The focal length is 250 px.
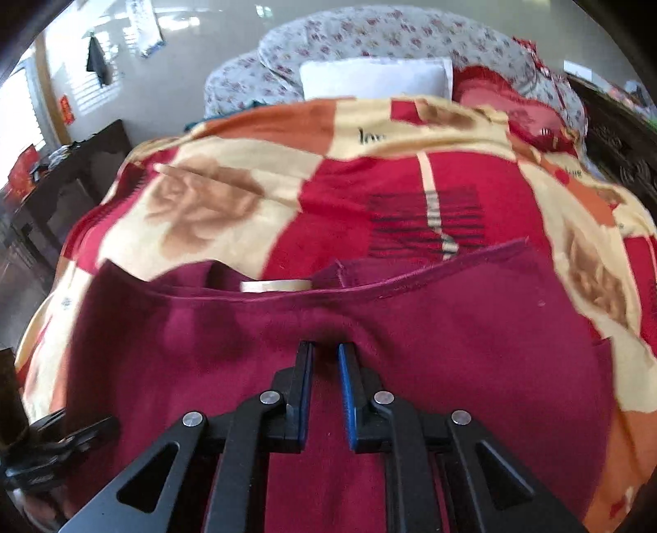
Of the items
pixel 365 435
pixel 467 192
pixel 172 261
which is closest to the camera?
pixel 365 435

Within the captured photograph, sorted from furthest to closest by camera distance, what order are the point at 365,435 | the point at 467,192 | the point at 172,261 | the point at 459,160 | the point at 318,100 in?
the point at 318,100, the point at 459,160, the point at 467,192, the point at 172,261, the point at 365,435

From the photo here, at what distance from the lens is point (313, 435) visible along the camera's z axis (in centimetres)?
9.0

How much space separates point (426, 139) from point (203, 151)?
0.983 ft

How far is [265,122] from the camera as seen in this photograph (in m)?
0.33

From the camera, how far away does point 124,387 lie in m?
0.13

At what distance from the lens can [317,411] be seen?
96 millimetres

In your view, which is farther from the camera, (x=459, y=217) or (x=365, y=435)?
(x=459, y=217)

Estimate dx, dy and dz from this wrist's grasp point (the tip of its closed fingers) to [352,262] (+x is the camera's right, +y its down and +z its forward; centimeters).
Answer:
(1.4, -4.8, 0.9)

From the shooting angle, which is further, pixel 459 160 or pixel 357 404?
pixel 459 160

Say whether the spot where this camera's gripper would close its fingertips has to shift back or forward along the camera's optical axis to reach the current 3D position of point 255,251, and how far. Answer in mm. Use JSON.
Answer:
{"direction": "forward", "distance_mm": 46}

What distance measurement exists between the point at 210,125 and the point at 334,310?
427 mm

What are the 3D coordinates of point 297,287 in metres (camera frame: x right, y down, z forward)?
(-0.014, 0.002, 0.135)

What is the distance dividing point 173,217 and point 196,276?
113 mm

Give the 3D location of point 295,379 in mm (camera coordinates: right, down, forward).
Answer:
(-11, 36, 89)

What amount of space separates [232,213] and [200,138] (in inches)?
9.77

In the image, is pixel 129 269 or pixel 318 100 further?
pixel 318 100

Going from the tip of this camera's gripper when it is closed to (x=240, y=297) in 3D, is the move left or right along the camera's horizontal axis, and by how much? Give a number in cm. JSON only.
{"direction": "left", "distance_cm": 4.8}

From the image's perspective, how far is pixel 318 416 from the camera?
94 millimetres

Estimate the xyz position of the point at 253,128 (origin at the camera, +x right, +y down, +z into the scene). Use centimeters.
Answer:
(-10.9, -23.9, 32.8)

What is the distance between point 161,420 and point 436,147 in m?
0.37

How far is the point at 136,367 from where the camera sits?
5.31 inches

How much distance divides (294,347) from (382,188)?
19.2 centimetres

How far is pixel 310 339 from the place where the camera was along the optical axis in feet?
0.39

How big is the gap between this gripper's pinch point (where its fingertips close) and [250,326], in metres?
0.04

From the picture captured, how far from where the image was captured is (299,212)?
0.711 feet

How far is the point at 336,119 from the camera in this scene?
310mm
